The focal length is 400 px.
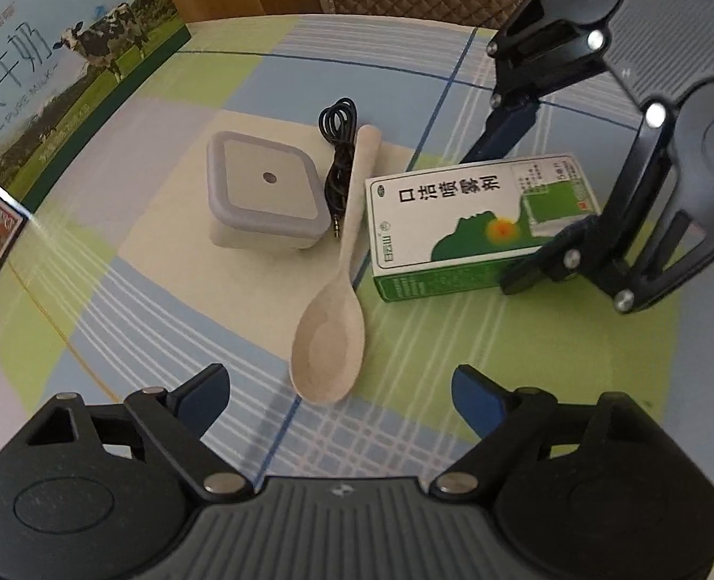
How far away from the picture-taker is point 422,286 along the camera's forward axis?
180 mm

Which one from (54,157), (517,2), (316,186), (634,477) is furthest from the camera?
(517,2)

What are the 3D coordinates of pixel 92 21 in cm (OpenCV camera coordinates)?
(-25.6, -25.9, 25.4)

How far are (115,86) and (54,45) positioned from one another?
9.0 cm

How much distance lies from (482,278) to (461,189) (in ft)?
0.137

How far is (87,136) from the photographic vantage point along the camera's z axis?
12.52 inches

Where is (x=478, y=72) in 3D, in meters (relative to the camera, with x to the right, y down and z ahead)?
(0.090, -0.157, 0.249)

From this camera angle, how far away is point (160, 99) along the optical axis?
320mm

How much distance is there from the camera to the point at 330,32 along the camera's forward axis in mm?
305

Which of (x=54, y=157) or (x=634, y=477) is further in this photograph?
(x=54, y=157)

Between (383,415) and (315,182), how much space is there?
0.124 meters

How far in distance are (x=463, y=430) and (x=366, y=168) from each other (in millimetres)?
144

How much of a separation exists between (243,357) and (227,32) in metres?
0.358

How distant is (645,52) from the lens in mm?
91

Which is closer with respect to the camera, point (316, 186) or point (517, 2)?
point (316, 186)

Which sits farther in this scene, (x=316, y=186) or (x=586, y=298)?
(x=316, y=186)

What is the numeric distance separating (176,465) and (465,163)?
17.2 cm

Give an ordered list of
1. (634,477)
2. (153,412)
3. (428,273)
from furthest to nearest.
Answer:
(428,273)
(153,412)
(634,477)

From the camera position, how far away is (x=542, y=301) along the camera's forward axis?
0.177 m

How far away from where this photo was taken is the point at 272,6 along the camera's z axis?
643 mm

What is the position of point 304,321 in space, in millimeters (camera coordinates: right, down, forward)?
(-26, 15, 196)

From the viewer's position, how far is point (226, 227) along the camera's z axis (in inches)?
6.72

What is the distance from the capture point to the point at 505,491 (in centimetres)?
5.6
